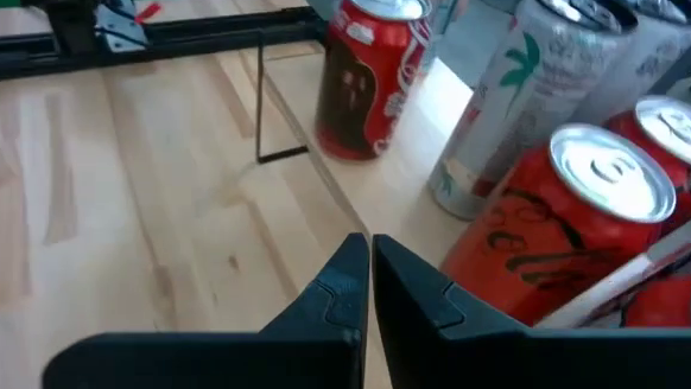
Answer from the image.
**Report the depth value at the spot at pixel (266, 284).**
391 mm.

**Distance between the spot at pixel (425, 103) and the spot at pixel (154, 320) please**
327 mm.

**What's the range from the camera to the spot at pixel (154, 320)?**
348 mm.

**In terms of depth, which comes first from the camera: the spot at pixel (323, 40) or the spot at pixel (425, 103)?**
The spot at pixel (425, 103).

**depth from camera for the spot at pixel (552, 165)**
164 mm.

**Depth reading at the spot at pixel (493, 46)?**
2630 mm.

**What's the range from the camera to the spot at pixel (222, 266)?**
393 mm.

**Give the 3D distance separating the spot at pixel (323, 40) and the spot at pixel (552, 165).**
588 mm.

